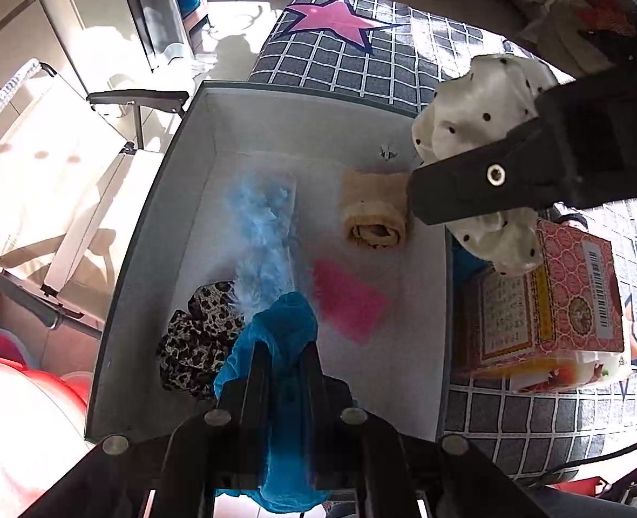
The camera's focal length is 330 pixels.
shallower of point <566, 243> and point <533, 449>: point <566, 243>
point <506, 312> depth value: 19.4 centimeters
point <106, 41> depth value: 81.7 centimeters
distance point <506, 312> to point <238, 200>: 21.4 centimeters
